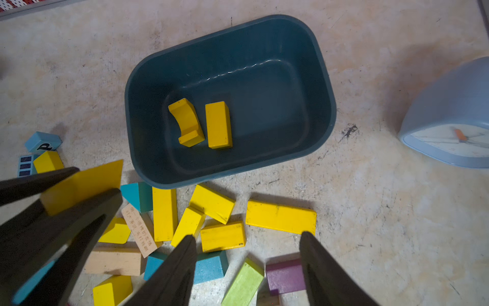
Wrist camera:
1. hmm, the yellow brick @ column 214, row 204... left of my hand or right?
left
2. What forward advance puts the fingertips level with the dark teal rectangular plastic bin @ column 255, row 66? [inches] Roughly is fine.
9 inches
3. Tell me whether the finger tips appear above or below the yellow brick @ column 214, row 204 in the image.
below
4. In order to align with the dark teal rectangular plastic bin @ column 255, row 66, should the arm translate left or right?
right
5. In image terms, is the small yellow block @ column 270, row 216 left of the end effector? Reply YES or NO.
NO
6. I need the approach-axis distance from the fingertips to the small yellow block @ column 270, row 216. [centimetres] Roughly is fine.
11 centimetres
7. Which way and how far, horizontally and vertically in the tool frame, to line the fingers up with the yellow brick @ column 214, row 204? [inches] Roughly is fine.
left 2 inches, then down 3 inches
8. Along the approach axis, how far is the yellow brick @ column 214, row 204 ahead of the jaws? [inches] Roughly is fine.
5 inches
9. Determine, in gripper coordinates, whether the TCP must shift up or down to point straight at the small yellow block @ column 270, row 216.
down
